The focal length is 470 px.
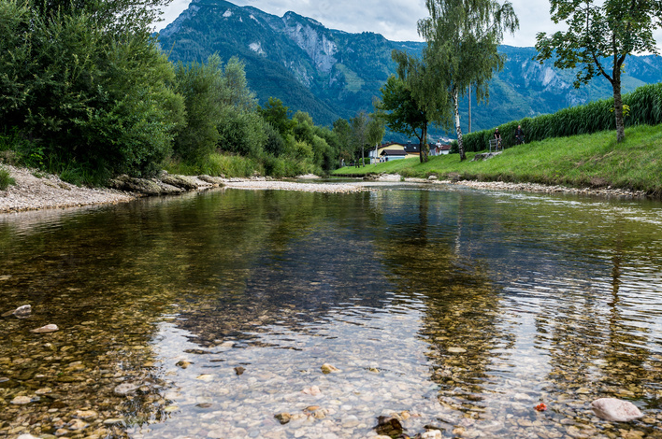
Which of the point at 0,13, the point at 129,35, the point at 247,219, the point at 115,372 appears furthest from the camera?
the point at 129,35

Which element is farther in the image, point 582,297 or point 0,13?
point 0,13

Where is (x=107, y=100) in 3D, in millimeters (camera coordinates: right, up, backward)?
(-7898, 4308, -17573)

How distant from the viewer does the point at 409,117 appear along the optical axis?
56.3 m

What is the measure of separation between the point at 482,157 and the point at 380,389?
40.0 m

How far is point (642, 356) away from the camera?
2836 mm

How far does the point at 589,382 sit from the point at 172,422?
2.18 metres

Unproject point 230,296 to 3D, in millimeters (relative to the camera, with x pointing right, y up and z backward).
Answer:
(-921, -713, -4586)

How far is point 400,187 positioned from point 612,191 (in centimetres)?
1301

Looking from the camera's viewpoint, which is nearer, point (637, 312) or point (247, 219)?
point (637, 312)

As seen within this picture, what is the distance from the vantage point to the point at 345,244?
7.53 m

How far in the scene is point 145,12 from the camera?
789 inches

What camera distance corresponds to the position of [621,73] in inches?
953

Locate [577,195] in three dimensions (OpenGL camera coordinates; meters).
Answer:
(9.63, 0.92, -17.38)

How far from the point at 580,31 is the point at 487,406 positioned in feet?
85.6

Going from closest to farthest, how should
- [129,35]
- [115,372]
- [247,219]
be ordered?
1. [115,372]
2. [247,219]
3. [129,35]

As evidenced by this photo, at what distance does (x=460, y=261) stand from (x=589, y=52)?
22.7 m

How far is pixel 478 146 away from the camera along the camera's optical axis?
52.4 m

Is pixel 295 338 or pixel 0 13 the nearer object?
pixel 295 338

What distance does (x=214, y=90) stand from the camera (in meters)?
36.2

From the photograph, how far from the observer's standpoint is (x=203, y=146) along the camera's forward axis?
34906mm

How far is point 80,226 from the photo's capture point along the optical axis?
31.9 ft

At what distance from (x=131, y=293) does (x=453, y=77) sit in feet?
131
